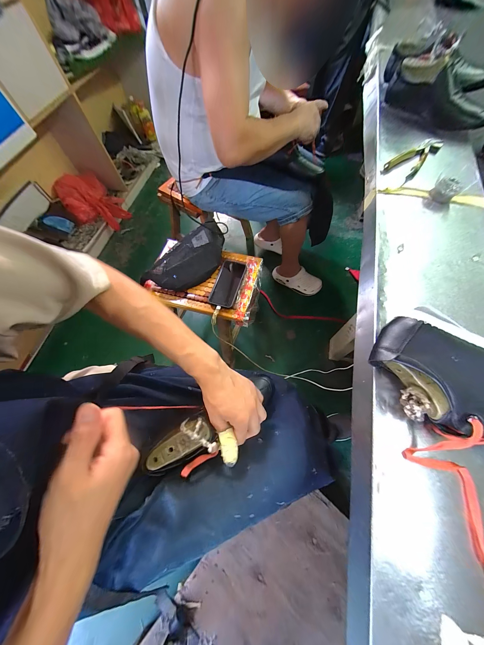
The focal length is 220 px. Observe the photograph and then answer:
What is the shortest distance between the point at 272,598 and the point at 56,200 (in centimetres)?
201.6

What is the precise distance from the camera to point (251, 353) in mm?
1108

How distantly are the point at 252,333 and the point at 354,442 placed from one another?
0.812m

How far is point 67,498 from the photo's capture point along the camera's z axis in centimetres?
19.8

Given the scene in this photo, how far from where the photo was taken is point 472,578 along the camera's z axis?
0.767 ft

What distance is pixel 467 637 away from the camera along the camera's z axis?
0.718 feet

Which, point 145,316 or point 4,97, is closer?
point 145,316

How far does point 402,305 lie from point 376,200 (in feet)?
0.878

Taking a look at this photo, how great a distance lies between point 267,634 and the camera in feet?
2.012

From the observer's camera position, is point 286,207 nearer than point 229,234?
Yes

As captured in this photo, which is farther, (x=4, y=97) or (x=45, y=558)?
(x=4, y=97)

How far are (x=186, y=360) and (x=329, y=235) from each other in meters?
1.291

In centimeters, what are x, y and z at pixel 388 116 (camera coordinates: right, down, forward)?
(41.4, -58.1, 60.8)

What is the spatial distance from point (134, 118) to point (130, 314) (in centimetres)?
209.0

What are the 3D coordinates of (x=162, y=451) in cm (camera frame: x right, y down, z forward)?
(-12.8, 20.8, 34.9)

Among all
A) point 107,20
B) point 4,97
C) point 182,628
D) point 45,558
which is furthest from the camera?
point 107,20

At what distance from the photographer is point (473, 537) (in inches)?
9.70

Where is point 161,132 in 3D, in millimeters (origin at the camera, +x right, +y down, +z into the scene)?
(-324, -764, 865)

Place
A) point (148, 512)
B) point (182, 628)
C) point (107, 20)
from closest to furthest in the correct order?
1. point (148, 512)
2. point (182, 628)
3. point (107, 20)

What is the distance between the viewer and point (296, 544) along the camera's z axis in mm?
695

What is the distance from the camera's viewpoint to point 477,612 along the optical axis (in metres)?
0.223

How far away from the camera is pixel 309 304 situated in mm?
1168

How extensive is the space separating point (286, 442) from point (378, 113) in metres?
0.928
